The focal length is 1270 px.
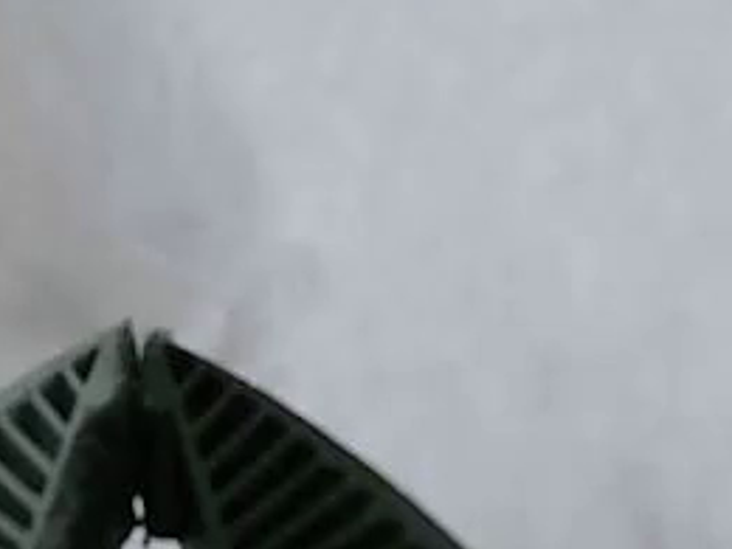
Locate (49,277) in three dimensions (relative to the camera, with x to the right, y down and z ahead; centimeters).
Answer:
(-3.1, 0.0, 12.3)

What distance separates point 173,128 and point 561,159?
3.8 cm

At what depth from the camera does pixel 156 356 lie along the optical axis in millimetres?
118

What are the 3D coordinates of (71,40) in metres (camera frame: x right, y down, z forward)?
(-0.028, -0.022, 0.116)

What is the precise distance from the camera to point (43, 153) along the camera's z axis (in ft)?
0.392

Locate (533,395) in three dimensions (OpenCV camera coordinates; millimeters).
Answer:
(17, 12, 133)

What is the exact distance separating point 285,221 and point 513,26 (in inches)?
1.12

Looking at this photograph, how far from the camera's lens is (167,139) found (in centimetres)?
12.0

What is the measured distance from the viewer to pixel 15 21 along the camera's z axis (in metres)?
0.115

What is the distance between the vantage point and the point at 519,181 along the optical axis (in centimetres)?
12.6

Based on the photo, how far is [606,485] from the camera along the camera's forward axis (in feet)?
0.451

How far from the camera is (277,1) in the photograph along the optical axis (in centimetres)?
11.7

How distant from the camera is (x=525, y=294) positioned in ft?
0.426

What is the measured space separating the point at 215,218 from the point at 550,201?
33 mm

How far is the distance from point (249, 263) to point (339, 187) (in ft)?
0.038

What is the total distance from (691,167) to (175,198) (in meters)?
0.050

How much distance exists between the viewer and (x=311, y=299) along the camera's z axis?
127 mm

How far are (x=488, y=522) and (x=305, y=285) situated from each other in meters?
0.032
